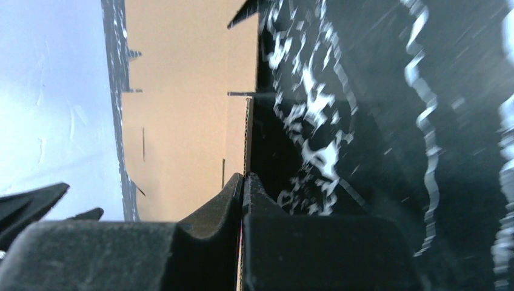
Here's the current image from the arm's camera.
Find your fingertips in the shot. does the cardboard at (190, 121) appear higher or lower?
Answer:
higher
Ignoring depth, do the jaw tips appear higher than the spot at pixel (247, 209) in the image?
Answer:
yes
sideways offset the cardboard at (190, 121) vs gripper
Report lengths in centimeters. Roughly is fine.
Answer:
7 centimeters to the left
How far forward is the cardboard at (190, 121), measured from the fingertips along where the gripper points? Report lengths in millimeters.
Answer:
140 millimeters
